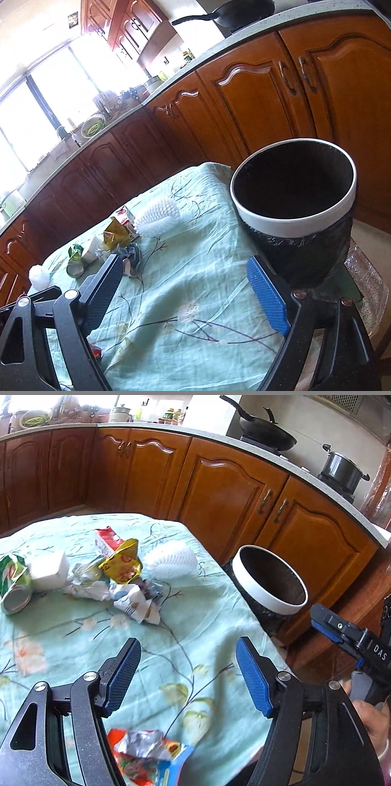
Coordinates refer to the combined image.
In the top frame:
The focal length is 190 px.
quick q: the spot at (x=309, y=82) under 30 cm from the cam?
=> no
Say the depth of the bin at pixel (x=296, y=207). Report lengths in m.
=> About 0.346 m from the camera.
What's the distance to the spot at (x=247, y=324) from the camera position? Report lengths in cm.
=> Its depth is about 14.3 cm.
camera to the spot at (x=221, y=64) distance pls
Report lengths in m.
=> Estimated at 0.573 m.
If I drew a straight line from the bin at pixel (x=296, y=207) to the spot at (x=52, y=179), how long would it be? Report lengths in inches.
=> Estimated: 65.6 in.
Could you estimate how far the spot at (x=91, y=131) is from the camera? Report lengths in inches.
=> That's 63.9 in.
